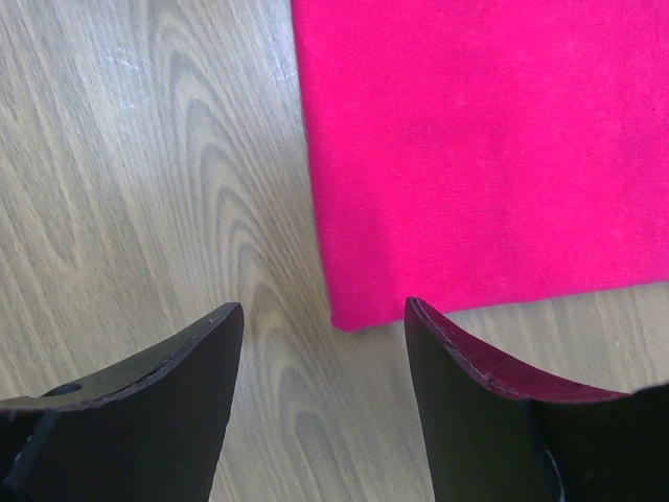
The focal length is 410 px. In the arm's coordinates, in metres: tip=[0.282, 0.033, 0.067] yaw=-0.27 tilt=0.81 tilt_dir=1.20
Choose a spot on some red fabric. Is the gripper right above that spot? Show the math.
Red fabric: at (488, 136)
Spot straight below the gripper: (316, 288)
Gap right in the picture ≈ 0.077 m
Gap up in the picture ≈ 0.067 m
Picture right, in the arm's axes = (cos(yaw), sin(yaw)) = (cos(-0.27), sin(-0.27)) = (0.964, -0.267)
Picture up, in the arm's axes = (-sin(yaw), cos(yaw)) = (0.267, 0.964)
Move = gap right × picture right + gap up × picture up = 0.077 × (0.964, -0.267) + 0.067 × (0.267, 0.964) = (0.092, 0.044) m
New position = tip + move = (0.282, 0.033) + (0.092, 0.044) = (0.374, 0.077) m
Distance to move = √(0.092² + 0.044²) = 0.102 m
Lined up (within 0.02 m)? 0.102 ≥ 0.02, so no
